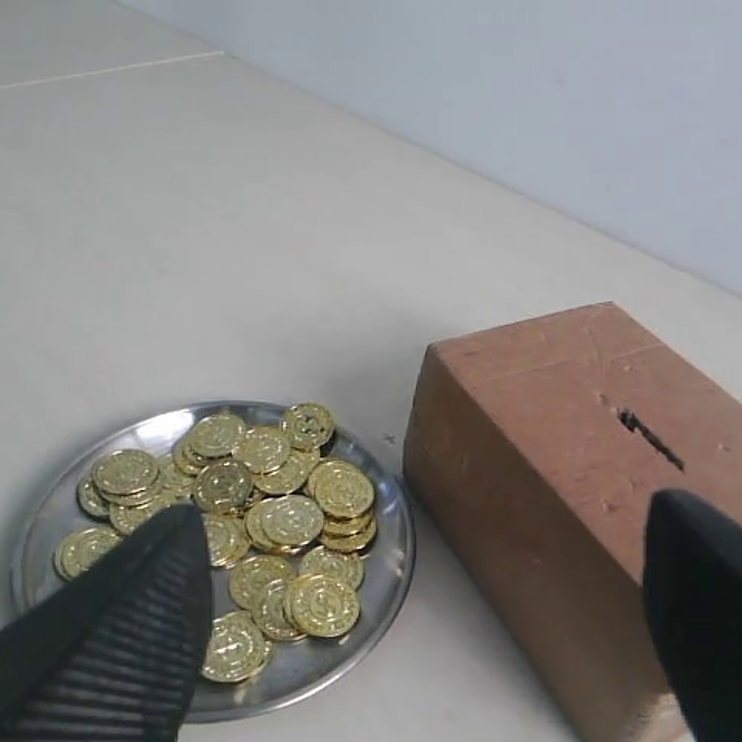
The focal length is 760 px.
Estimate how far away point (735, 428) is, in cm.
38.1
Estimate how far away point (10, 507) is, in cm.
42.0
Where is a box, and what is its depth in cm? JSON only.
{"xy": [549, 425], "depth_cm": 36.7}
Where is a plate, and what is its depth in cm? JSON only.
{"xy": [302, 668], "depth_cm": 36.5}
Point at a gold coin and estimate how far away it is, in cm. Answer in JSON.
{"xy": [240, 650], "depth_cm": 36.6}
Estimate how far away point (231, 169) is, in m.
0.774
